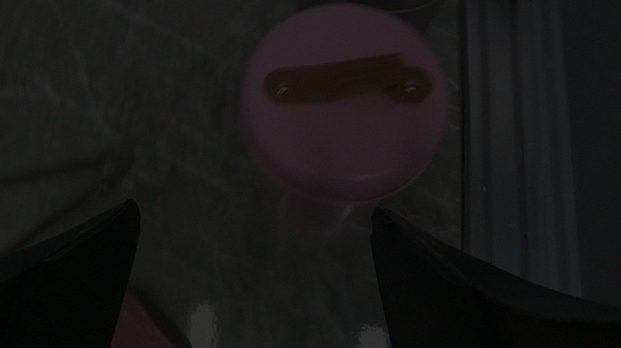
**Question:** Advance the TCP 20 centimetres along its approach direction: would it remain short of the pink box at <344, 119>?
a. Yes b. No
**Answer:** b

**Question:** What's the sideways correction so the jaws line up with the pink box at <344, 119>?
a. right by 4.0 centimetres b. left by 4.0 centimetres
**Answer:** a

